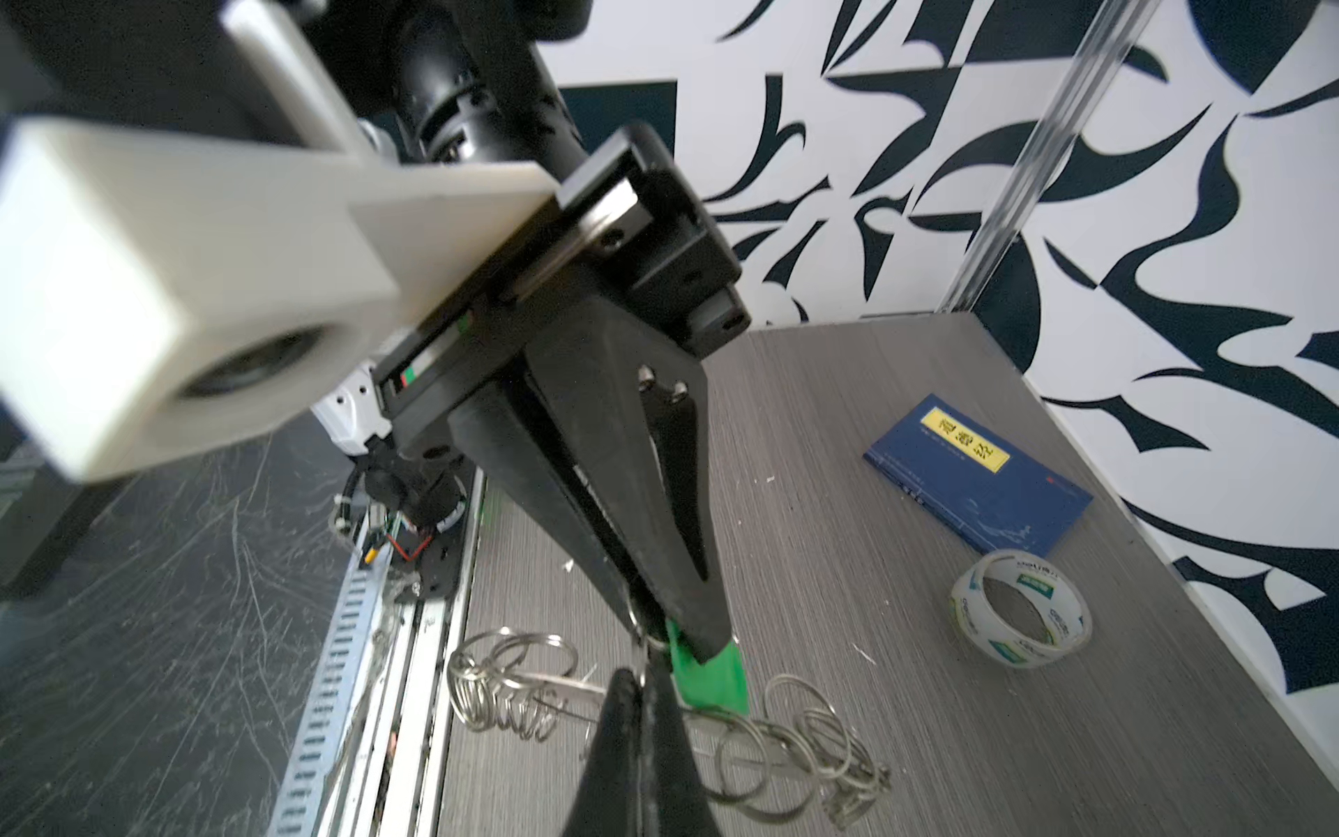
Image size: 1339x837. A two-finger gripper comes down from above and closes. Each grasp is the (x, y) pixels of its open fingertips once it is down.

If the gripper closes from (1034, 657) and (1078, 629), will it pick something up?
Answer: No

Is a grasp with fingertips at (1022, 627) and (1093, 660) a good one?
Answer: Yes

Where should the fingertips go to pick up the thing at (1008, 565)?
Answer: [[962, 557], [990, 589]]

